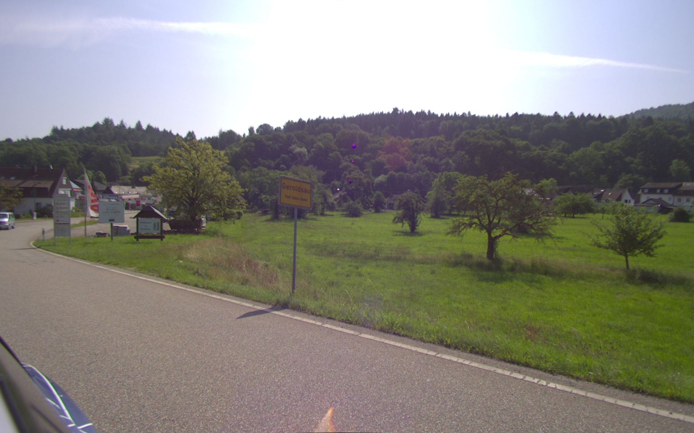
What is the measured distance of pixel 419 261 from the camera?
89.0 ft

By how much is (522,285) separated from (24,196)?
9486 centimetres

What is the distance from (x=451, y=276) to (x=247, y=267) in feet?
42.2

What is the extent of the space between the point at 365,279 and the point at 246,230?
33.0 metres

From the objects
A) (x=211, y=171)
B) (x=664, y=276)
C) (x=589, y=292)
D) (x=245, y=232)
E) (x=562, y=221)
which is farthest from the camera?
(x=245, y=232)

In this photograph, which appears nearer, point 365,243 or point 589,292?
point 589,292

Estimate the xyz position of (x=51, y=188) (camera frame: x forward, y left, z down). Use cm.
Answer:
(7767, 6238, -572)

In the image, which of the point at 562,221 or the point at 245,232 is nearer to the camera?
the point at 562,221

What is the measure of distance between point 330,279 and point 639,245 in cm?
1977

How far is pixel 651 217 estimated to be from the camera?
895 inches

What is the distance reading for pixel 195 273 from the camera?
11017 mm

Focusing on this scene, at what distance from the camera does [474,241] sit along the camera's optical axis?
1592 inches

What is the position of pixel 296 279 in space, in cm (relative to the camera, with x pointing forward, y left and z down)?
(2011, 250, 347)

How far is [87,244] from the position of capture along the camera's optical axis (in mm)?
23595

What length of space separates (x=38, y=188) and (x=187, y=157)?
187 ft

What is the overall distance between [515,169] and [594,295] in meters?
12.0

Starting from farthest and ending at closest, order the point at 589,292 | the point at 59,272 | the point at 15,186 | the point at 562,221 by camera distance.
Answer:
the point at 15,186 → the point at 562,221 → the point at 589,292 → the point at 59,272

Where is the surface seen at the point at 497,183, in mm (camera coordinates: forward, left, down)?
(28101, -12131, -2450)

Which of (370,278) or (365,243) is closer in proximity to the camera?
(370,278)

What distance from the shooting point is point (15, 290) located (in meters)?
8.20

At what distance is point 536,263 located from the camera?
2510cm

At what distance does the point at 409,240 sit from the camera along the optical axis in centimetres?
4123

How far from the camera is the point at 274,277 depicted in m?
16.6
